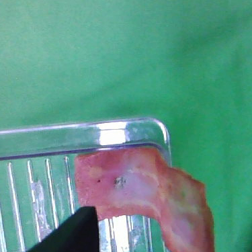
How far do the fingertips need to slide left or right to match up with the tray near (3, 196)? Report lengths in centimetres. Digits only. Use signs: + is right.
-10.2
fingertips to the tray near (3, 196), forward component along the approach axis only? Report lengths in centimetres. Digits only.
7.5
